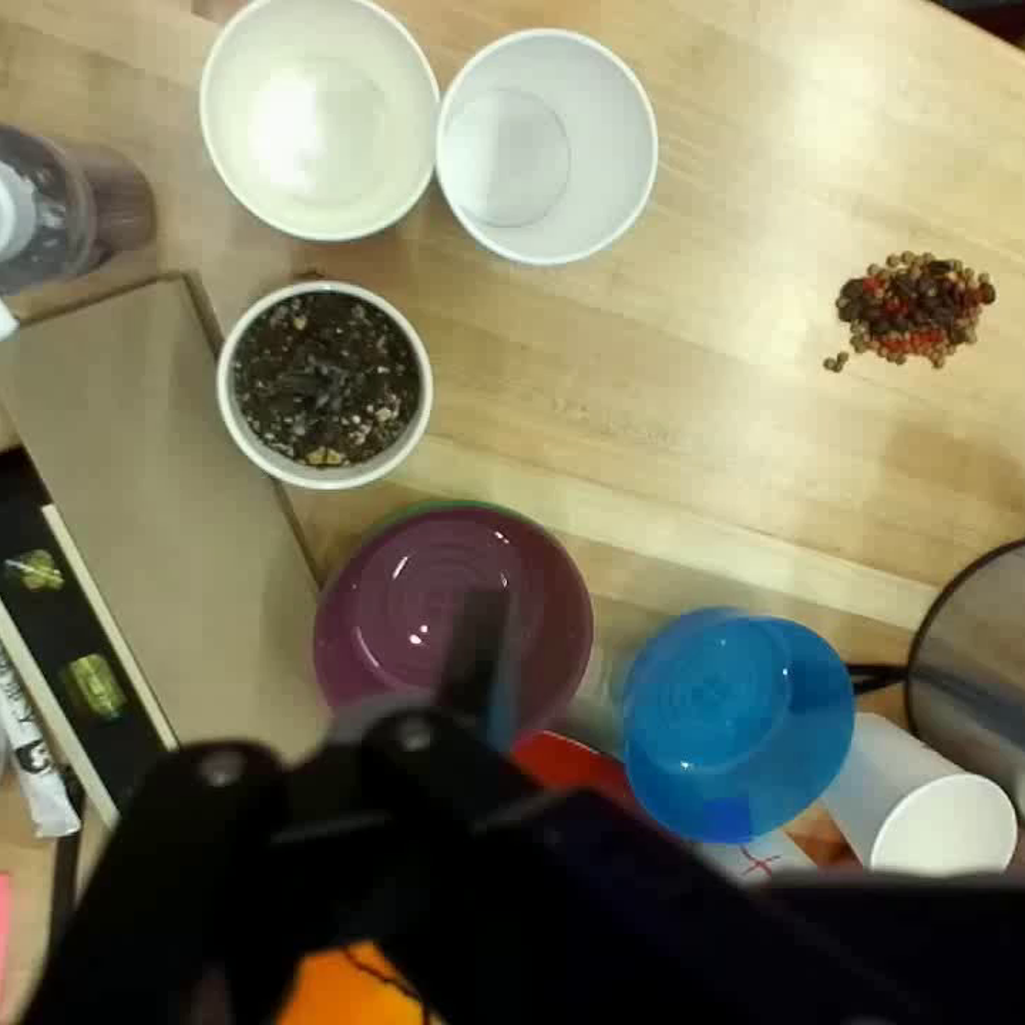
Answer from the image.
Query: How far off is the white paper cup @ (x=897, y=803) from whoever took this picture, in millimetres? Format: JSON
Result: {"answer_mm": 500}
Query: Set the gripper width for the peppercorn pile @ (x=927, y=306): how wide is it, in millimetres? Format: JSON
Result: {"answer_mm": 54}
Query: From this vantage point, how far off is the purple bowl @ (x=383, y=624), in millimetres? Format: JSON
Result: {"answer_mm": 482}
